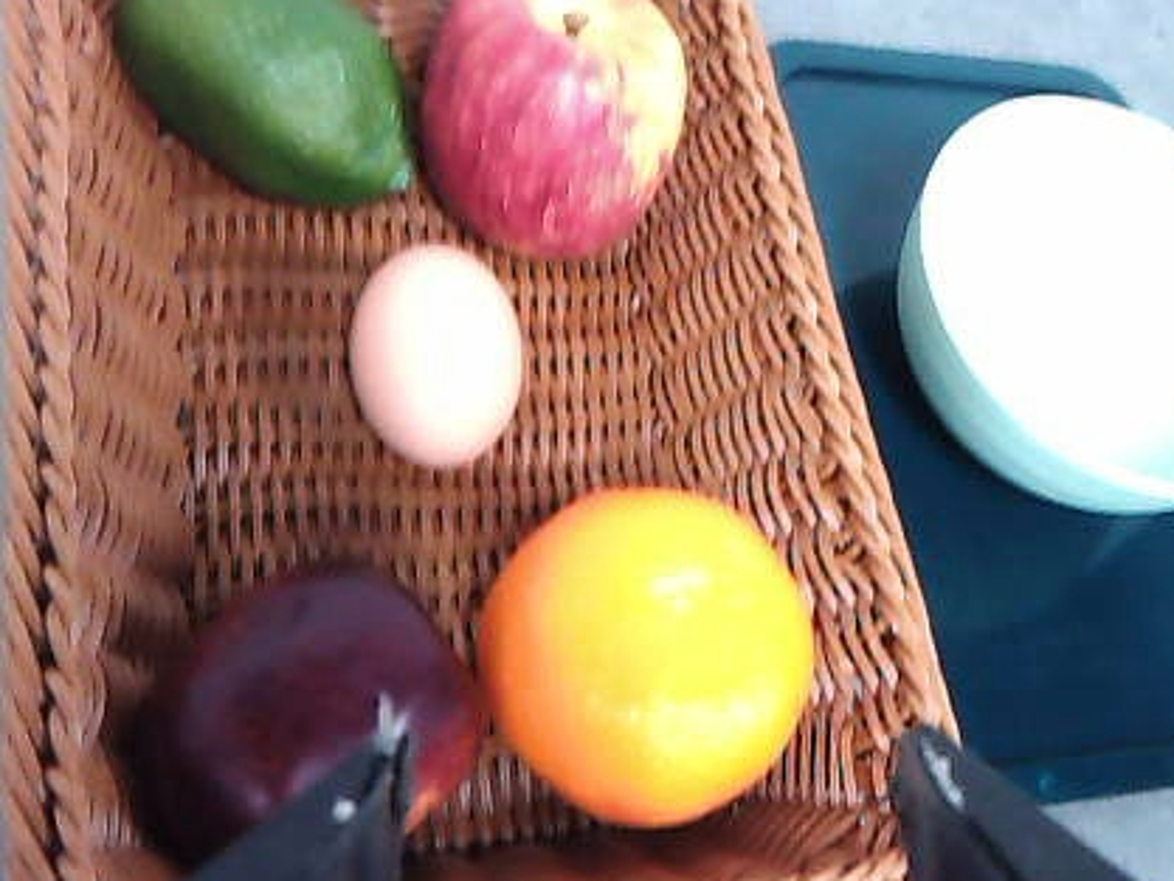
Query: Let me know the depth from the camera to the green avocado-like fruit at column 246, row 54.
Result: 31.4 cm
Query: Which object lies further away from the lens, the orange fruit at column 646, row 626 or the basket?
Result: The basket
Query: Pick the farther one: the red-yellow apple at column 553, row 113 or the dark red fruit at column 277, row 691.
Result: The red-yellow apple
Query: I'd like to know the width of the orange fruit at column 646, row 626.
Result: 7.2 cm
